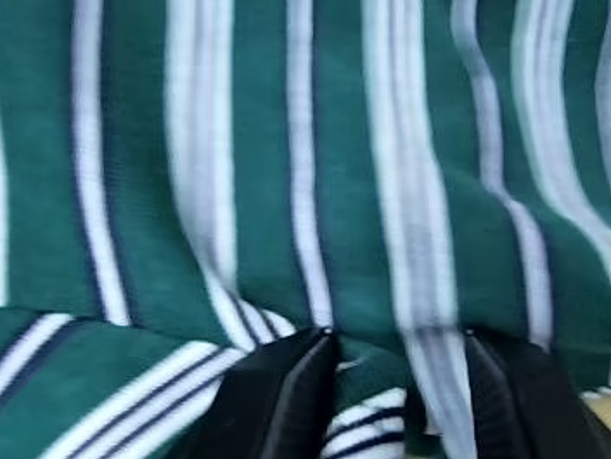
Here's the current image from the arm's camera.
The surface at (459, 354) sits 9.0 centimetres from the camera.
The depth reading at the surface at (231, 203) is 9.9 centimetres.
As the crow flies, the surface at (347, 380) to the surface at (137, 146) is 5.5 centimetres.
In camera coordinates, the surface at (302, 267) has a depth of 9.7 centimetres.
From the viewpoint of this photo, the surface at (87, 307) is 9.6 centimetres away.
